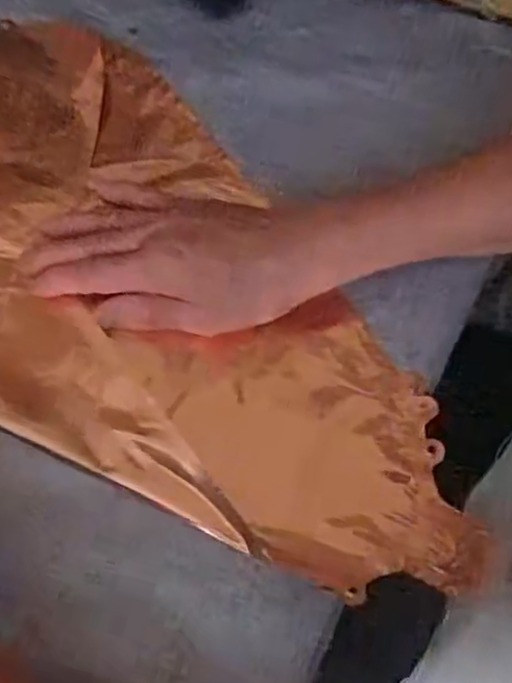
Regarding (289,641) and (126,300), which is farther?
(126,300)

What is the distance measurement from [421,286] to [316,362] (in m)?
0.081

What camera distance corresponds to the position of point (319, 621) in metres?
0.329

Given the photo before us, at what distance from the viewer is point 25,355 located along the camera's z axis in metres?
0.375

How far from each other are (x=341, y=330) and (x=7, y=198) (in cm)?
23.1

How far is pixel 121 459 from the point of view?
34.2 cm

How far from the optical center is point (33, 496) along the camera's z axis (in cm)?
34.5

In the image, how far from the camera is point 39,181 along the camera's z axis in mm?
424

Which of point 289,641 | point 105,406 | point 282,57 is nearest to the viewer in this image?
point 289,641

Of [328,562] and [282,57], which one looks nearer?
[328,562]

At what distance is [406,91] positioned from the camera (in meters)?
0.463

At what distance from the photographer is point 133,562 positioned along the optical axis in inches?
13.20

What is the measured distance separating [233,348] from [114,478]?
10.0cm

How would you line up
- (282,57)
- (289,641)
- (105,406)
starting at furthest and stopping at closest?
1. (282,57)
2. (105,406)
3. (289,641)

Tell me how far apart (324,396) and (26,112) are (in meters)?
0.283

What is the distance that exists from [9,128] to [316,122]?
0.209 meters

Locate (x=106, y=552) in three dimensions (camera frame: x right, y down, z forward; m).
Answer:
(-0.079, 0.111, 0.337)

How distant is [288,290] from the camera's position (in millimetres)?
368

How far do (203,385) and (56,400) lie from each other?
3.31 inches

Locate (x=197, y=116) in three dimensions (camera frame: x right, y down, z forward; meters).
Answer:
(-0.041, -0.154, 0.449)

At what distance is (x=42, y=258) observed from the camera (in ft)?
1.304

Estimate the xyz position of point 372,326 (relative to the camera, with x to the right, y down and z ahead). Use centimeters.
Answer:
(6.9, -0.8, 39.7)

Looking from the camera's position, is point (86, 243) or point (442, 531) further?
point (86, 243)
